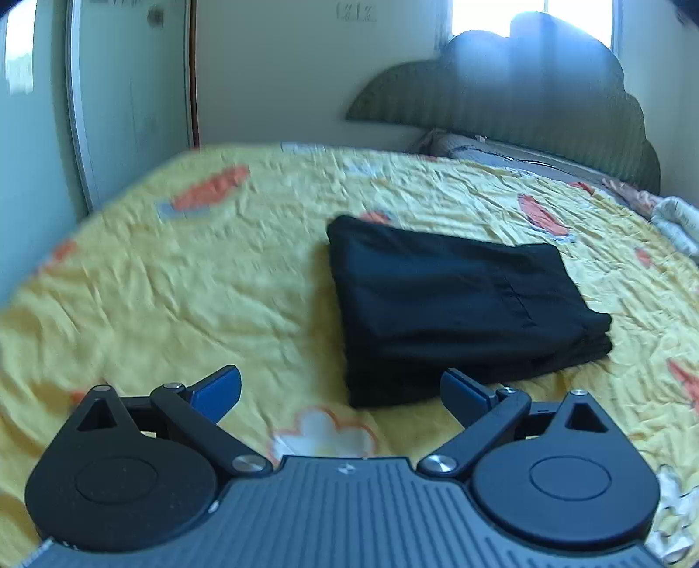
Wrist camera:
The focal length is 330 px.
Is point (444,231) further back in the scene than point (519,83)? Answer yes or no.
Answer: No.
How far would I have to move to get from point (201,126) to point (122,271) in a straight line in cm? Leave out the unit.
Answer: 142.0
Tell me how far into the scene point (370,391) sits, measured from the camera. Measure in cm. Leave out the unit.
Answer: 21.1
